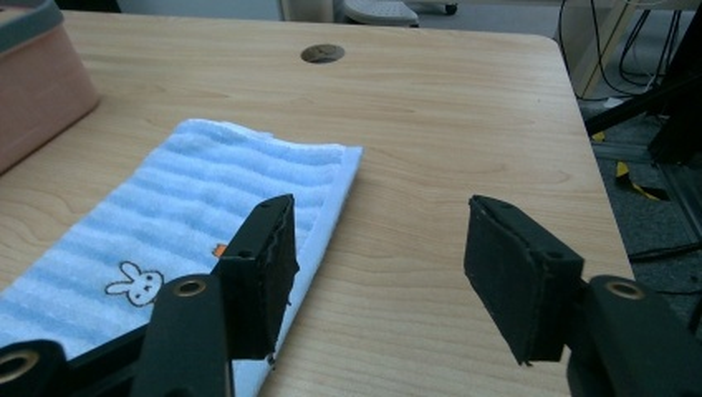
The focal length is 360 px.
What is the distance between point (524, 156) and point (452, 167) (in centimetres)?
5.5

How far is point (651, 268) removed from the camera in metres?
0.859

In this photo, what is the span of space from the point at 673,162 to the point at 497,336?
127.3 cm

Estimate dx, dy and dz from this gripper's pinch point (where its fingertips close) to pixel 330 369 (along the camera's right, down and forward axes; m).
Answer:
(-0.018, 0.073, 0.054)

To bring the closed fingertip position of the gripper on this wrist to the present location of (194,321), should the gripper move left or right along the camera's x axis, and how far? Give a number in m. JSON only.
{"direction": "left", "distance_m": 0.034}

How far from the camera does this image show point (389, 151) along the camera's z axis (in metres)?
0.275

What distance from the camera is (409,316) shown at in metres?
0.182

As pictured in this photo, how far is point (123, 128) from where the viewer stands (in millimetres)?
315

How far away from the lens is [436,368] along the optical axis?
6.48 inches

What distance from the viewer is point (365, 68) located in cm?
36.8

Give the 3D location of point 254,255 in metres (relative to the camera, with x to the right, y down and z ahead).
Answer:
(-0.019, 0.011, 0.070)

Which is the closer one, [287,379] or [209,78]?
[287,379]

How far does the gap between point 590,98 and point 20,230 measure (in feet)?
5.451

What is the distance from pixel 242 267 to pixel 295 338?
123 millimetres

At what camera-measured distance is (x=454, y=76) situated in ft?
1.143

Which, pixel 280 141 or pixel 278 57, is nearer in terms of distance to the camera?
pixel 280 141

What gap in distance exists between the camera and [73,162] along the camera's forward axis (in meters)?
0.285

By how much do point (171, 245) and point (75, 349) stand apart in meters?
0.062

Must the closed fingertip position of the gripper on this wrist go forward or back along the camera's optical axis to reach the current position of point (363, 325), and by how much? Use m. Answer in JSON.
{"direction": "forward", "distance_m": 0.068}

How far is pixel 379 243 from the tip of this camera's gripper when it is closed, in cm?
10.5

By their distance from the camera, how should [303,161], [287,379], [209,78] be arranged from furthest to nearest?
1. [209,78]
2. [303,161]
3. [287,379]

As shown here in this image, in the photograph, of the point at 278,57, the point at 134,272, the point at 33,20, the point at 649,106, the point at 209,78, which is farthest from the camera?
the point at 649,106

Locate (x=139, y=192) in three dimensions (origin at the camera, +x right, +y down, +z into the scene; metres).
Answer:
(-0.134, -0.003, 0.228)

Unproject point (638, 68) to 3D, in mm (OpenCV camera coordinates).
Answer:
(1142, -514, 1416)

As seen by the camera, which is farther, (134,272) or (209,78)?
(209,78)

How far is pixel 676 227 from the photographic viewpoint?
3.037 ft

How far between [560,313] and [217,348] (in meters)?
0.063
